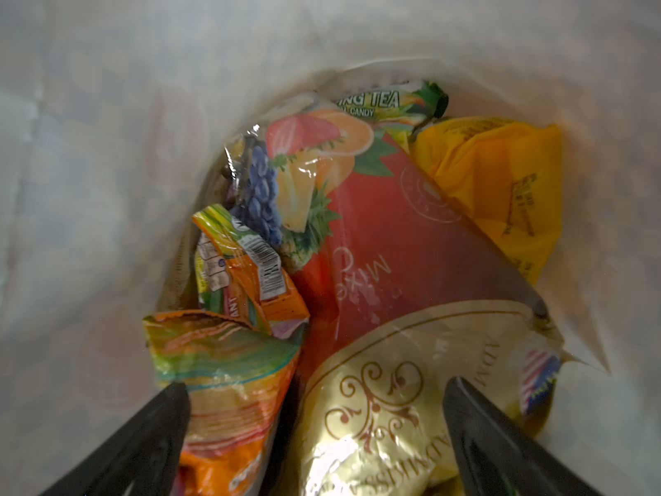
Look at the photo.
<question>Does the snacks at pixel (358, 279) lie beyond 0.07m of the camera? Reply YES or NO.</question>
<answer>YES</answer>
<question>What distance is the red fruit pack at pixel (393, 240) from the camera at, in m?</question>
<answer>I'd estimate 0.122m.</answer>
<question>Which object has the greater depth, the yellow packet at pixel (497, 180) or the gold pack at pixel (380, 408)?</question>
<answer>The yellow packet lies farther out.</answer>
<question>Check whether point (262, 159) lies at a greater depth than point (130, 441). Reply YES or NO.</question>
<answer>YES</answer>
<question>What depth does the camera see point (336, 301) at, in m?</question>
<answer>It's roughly 0.119m from the lens.</answer>
<question>From where the camera stands, is point (612, 302) or the crumpled orange packet at pixel (221, 368) closer?</question>
<answer>The crumpled orange packet at pixel (221, 368) is nearer the lens.</answer>
<question>How far into the scene is point (573, 296), counting from the camera, in m?</question>
<answer>Roughly 0.148m.</answer>
